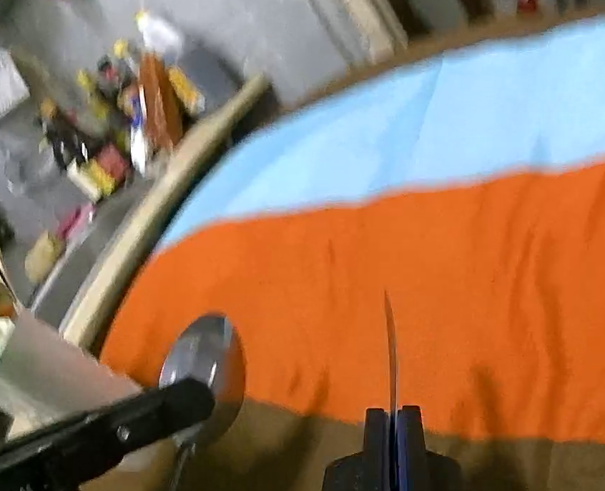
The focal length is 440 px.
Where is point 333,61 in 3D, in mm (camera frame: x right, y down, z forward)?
(44, -330, 737)

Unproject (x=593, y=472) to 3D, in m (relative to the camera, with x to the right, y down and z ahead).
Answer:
(0.101, 0.079, 0.115)

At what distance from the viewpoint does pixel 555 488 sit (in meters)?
0.119

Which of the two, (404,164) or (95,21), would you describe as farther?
(95,21)

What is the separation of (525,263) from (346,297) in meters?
0.103

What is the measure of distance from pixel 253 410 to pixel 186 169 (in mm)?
499

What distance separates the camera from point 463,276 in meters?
0.212

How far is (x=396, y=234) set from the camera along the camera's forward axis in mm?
261

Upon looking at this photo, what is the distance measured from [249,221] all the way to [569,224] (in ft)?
0.821

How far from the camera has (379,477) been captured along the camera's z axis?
8.3 centimetres

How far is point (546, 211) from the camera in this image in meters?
0.205

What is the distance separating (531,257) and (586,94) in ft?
0.440

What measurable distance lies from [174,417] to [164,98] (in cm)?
73.4

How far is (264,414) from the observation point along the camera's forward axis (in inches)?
9.06

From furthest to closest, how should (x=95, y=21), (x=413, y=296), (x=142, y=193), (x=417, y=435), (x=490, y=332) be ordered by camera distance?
(x=95, y=21), (x=142, y=193), (x=413, y=296), (x=490, y=332), (x=417, y=435)

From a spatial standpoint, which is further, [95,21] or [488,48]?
[95,21]

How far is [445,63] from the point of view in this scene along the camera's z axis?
343 mm

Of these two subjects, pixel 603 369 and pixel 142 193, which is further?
pixel 142 193

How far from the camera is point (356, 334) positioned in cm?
22.9

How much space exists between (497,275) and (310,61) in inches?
25.92

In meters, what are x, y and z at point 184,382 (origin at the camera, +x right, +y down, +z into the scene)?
(-0.047, 0.051, 0.161)

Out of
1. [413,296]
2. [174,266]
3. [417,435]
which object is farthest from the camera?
[174,266]

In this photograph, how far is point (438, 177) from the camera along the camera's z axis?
27.1cm
